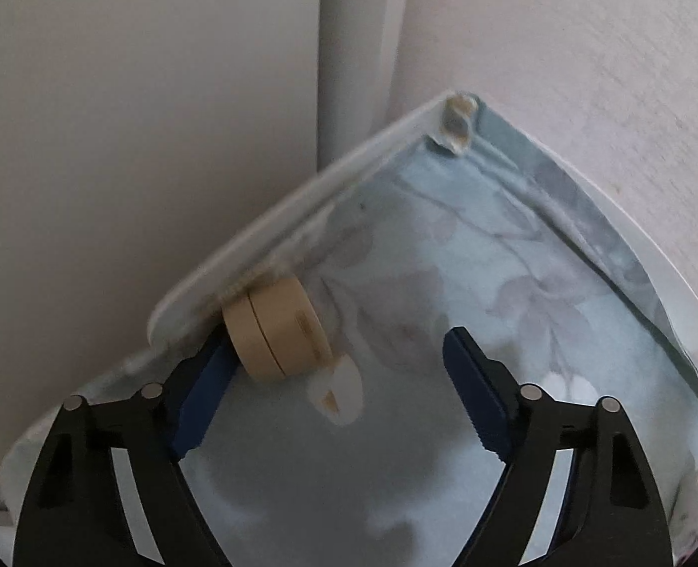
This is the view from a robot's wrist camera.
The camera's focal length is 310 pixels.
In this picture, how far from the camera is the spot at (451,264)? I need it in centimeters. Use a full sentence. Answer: Along the camera's viewing axis, the spot at (451,264) is 15.0 centimeters out.
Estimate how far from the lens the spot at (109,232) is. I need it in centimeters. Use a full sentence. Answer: The camera is separated from the spot at (109,232) by 10.0 centimeters.
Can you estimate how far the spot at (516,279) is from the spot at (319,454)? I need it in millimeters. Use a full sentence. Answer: The actual distance between the spot at (319,454) and the spot at (516,279) is close to 129 millimeters.
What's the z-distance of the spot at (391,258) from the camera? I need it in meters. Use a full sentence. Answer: The spot at (391,258) has a depth from the camera of 0.147 meters.
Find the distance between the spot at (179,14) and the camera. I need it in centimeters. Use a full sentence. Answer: In camera coordinates, the spot at (179,14) has a depth of 6.1 centimeters.
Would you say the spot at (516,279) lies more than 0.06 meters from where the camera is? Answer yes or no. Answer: Yes
